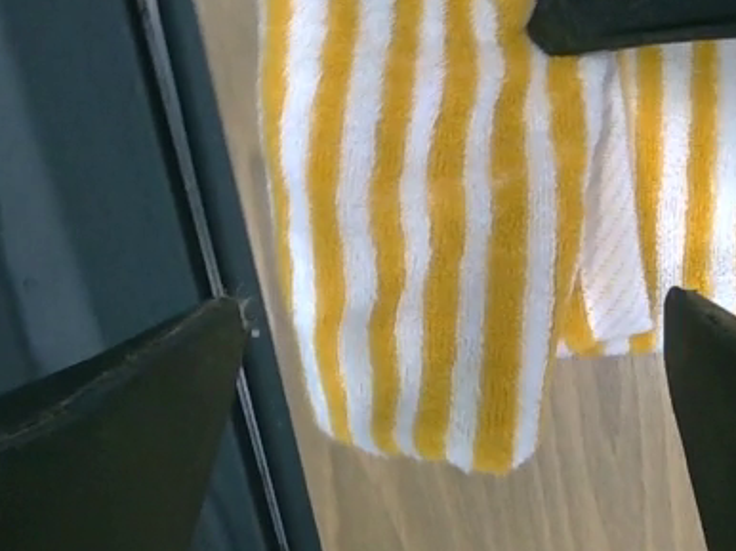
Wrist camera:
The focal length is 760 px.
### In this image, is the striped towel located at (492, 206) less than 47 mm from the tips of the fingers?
no

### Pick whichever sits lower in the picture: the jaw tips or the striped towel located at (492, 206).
the jaw tips

